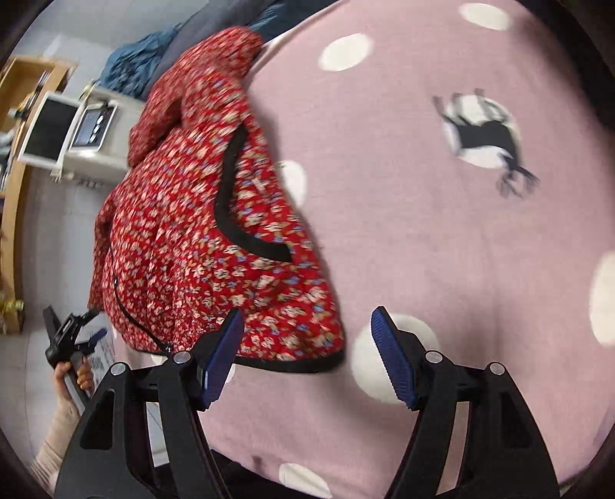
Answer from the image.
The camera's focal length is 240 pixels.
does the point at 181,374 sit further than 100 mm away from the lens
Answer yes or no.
No.
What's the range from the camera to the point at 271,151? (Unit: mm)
209 mm.
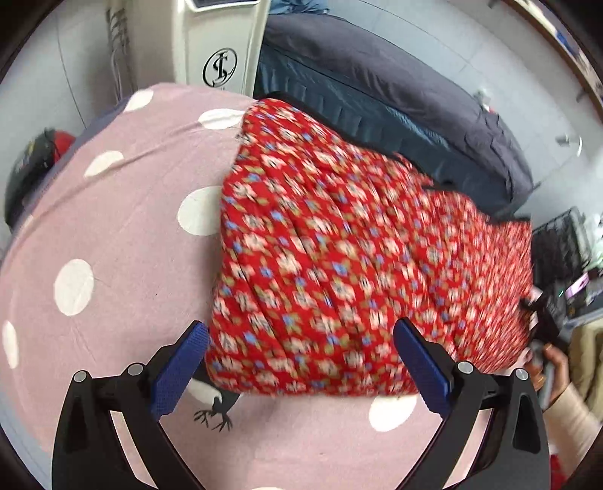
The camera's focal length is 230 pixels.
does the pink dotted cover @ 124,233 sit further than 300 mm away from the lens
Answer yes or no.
No.
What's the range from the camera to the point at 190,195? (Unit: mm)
241 mm.
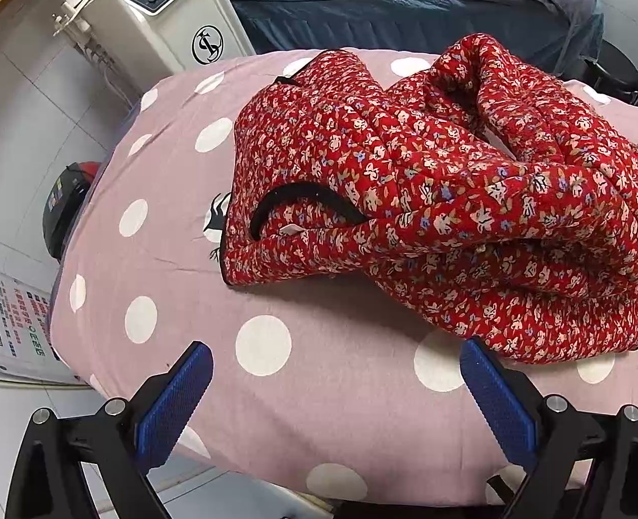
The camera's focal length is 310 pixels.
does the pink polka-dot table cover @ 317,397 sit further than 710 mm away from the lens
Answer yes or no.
No.
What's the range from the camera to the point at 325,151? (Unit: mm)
249 mm.
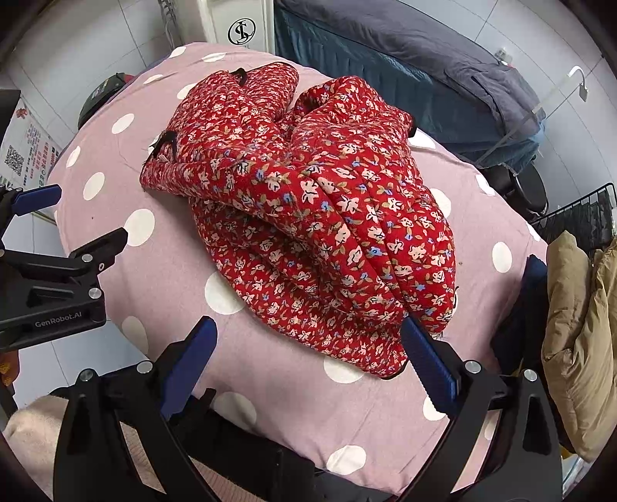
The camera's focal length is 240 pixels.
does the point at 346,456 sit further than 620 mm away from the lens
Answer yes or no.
No.
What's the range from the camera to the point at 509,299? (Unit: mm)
317 mm.
